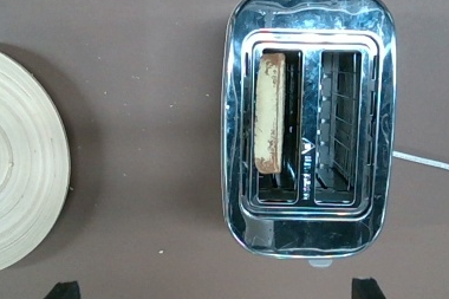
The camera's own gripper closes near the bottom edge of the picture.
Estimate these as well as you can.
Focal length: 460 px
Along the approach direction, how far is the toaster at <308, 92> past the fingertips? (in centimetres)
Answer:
24.6 centimetres.
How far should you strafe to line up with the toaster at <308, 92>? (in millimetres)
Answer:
Right 67 millimetres.
